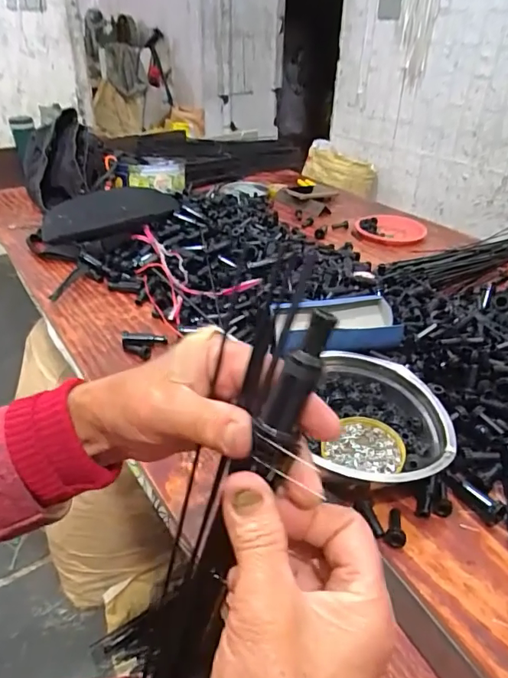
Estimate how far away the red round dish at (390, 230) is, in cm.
112.3
